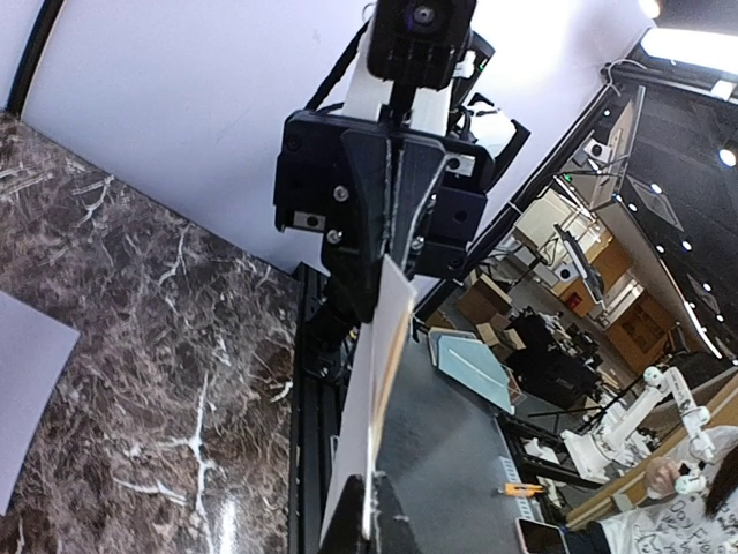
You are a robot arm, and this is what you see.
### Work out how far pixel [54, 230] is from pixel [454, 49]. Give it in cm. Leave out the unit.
53.9

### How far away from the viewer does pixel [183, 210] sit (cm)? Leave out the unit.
72.2

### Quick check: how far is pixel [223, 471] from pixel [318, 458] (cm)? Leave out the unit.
13.1

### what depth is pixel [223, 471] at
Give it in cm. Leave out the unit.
35.5

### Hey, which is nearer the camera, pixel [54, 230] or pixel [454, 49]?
pixel [454, 49]

